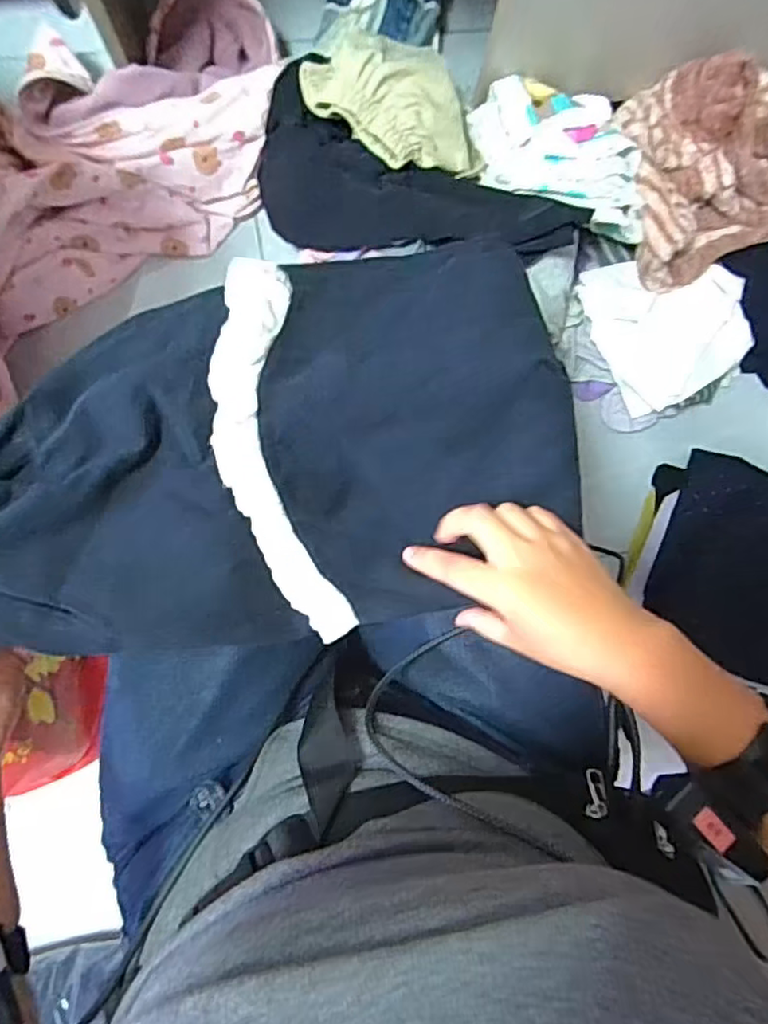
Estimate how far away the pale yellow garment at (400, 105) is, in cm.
76.4
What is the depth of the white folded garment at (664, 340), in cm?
88.3
